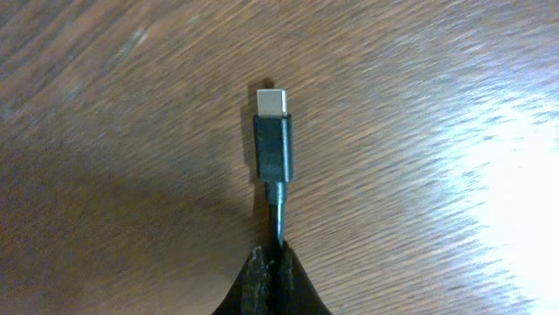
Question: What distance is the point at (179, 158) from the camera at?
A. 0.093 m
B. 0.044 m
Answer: A

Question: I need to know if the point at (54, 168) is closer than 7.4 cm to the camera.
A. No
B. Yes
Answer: A

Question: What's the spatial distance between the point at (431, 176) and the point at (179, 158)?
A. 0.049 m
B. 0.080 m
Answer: B

